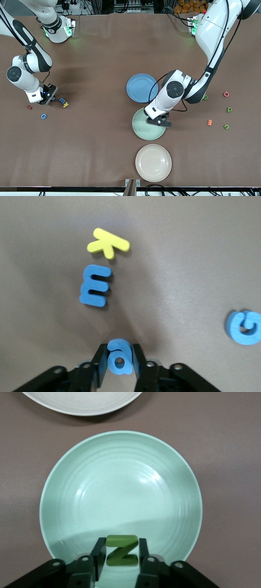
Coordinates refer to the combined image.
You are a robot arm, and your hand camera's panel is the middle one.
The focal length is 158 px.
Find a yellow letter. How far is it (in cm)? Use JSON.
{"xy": [108, 243], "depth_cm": 13.8}
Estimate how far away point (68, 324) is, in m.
0.154
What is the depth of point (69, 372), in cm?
11.6
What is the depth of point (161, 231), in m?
0.143
